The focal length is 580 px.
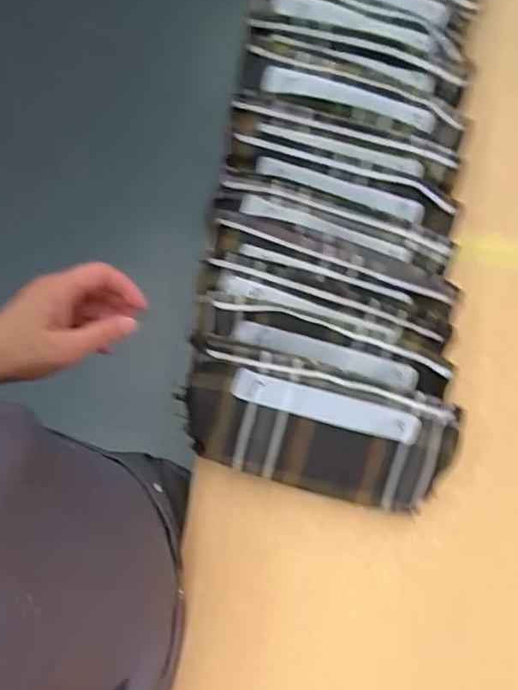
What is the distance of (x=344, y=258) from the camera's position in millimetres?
561

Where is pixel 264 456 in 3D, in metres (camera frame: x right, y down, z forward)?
(0.007, 0.098, 0.496)

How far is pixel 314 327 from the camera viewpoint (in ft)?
1.734

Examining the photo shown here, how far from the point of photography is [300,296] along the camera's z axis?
54.9 centimetres

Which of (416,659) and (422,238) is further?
(422,238)

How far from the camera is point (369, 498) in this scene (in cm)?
49.8

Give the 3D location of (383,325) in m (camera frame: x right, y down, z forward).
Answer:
(0.117, -0.015, 0.537)

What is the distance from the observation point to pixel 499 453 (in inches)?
21.28

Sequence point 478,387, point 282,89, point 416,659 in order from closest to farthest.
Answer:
point 416,659 < point 478,387 < point 282,89

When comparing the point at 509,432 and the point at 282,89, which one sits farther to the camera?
the point at 282,89

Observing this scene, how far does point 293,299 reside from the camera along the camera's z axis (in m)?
0.545

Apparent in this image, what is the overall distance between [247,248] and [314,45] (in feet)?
0.741

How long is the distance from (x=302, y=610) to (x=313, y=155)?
17.22 inches

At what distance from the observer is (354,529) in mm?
513

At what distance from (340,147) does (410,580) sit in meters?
0.421

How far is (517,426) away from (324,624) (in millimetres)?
271

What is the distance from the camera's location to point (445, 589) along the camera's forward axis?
0.489 metres

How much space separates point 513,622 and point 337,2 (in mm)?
638

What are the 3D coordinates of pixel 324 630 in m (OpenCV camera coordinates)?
(0.060, 0.258, 0.488)

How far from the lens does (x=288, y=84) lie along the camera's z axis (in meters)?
0.619

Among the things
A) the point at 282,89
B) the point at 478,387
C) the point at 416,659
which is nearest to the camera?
the point at 416,659

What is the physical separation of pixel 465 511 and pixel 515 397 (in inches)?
5.15

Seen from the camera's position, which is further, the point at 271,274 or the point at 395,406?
the point at 271,274
